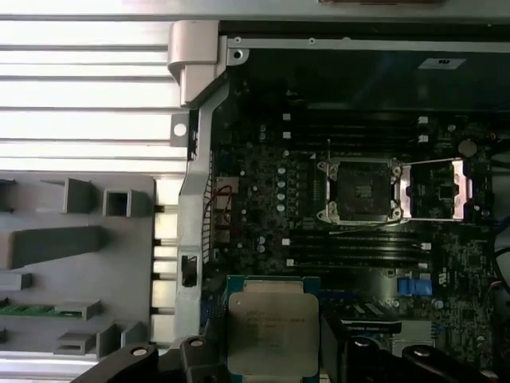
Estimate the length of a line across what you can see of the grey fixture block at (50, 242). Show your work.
Physical span: about 2.9 cm
Endpoints: (50, 228), (51, 259)
Span in pixels = sqrt((51 - 50)^2 + (259 - 228)^2) = 31 px
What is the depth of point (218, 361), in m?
0.101
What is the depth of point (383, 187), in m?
0.348
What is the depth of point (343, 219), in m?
0.348
